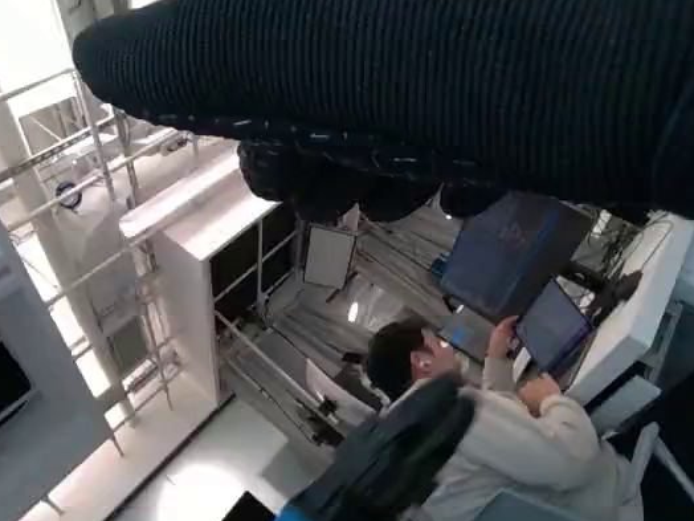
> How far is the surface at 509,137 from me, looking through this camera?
2.5 inches
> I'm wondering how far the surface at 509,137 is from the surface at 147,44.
2.1 inches
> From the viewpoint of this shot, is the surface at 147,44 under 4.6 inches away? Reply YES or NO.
YES
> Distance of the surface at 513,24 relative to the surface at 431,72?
0.4 inches
